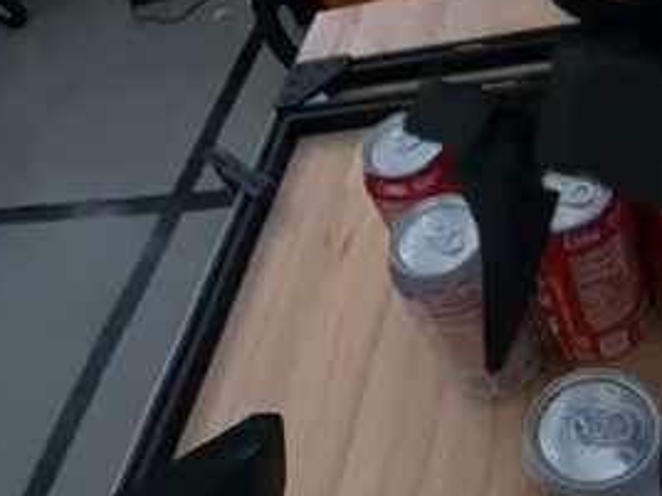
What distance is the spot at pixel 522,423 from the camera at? 0.452 m
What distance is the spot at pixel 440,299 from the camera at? 0.417 m
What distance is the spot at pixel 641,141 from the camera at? 0.206 m
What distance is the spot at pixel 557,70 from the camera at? 0.217 m
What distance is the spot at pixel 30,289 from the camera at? 2.221 m
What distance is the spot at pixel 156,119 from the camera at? 2.533 m
